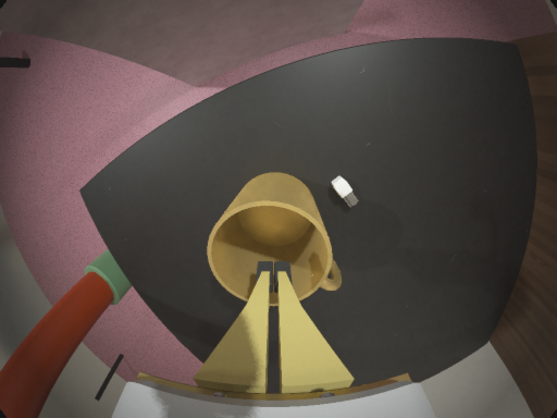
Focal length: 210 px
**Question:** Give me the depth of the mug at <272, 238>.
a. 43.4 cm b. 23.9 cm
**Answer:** b.

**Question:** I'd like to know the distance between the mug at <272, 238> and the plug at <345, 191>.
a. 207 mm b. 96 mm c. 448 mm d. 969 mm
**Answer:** b.

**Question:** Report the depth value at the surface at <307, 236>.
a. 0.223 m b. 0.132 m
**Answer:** a.

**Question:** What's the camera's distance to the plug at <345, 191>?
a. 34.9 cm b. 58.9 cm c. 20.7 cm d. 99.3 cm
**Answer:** c.

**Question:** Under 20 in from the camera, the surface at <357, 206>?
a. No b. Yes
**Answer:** b.

